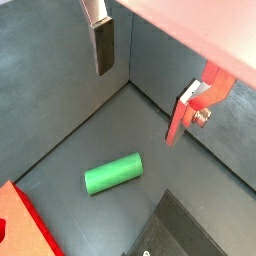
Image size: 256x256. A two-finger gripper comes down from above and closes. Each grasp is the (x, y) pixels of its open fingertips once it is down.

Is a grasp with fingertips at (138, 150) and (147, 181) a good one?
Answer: No

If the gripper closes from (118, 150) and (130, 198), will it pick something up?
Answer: Yes

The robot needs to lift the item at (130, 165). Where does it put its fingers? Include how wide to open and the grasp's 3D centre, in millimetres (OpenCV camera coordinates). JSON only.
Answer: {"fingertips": [[110, 161], [118, 194]], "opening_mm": 52, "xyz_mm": [-19, 66, 291]}

